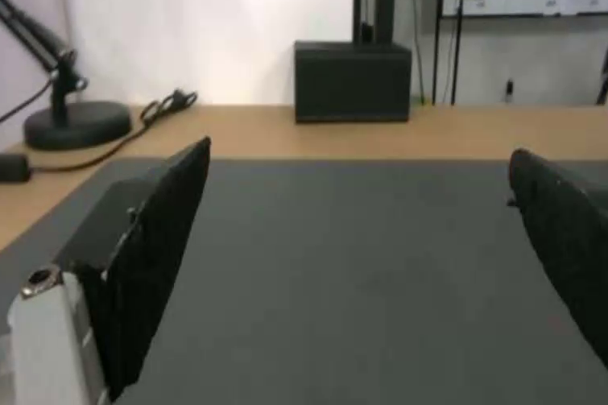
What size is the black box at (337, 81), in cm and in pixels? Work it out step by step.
Physical span ≈ 19.5 cm
Opposite edges: (295, 81), (410, 81)
Span in pixels = 410 − 295 = 115 px
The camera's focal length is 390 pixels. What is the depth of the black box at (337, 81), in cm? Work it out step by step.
Distance = focal length × physical span / span in pixels = 390 × 19.5 / 115 = 66.1 cm
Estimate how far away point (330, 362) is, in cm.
25.4
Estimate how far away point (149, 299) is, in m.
0.094
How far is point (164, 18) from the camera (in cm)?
74.1
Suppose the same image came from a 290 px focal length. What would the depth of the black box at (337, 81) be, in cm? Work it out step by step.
Distance = focal length × physical span / span in pixels = 290 × 19.5 / 115 = 49.2 cm
